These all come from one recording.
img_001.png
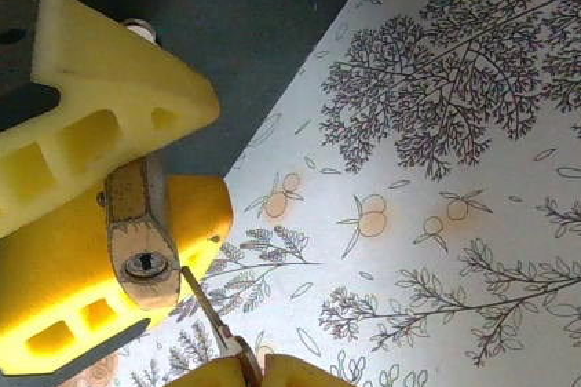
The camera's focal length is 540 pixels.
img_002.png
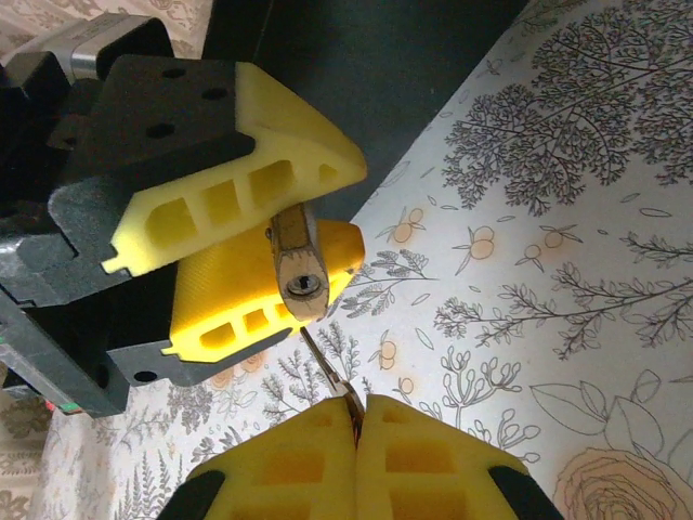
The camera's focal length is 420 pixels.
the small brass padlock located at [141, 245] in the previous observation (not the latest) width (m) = 0.01
